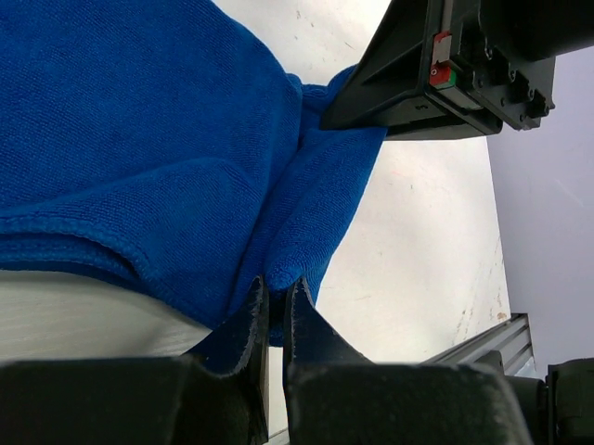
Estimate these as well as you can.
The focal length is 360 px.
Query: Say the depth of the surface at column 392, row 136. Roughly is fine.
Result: 20 centimetres.
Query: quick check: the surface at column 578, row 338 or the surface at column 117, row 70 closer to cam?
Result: The surface at column 117, row 70.
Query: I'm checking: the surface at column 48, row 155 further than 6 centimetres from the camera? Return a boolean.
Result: True
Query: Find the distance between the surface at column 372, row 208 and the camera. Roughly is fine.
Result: 29 centimetres.
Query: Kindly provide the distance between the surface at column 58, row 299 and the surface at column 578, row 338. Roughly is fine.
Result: 68 centimetres.
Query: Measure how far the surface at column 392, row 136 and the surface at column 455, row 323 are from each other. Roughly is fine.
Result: 27 centimetres.
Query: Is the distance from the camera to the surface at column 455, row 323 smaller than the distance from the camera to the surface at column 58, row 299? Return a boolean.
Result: False
